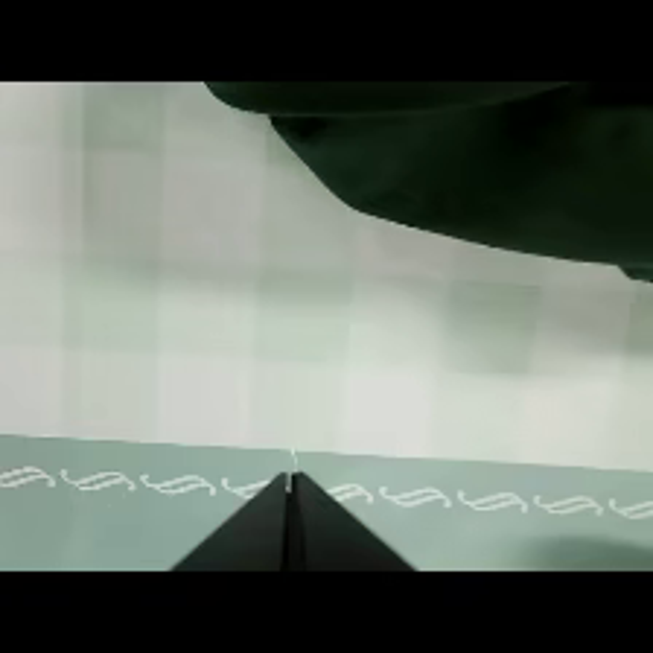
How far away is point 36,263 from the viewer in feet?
0.941

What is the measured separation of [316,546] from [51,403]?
0.634 feet

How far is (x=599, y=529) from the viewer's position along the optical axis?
32.3 cm

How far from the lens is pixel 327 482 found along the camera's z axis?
31.4 centimetres

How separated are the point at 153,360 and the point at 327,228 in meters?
0.096

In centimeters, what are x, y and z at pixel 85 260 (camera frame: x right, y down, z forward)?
(-8.5, -4.4, 28.7)

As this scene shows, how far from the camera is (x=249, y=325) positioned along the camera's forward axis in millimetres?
296

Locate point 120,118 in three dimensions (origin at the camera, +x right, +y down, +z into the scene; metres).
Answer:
(-0.067, -0.101, 0.275)

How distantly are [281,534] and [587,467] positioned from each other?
217 millimetres

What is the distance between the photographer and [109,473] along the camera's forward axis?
0.309 meters

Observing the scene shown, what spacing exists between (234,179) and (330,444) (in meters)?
0.126

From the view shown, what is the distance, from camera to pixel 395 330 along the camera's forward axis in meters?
0.300

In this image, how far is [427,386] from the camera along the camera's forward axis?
306 millimetres

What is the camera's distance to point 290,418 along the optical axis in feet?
1.005

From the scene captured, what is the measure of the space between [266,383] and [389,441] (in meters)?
0.063

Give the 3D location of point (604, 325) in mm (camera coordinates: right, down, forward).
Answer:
(146, -17, 304)

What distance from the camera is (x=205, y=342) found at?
297mm

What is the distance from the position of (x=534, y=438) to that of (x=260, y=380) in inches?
5.18
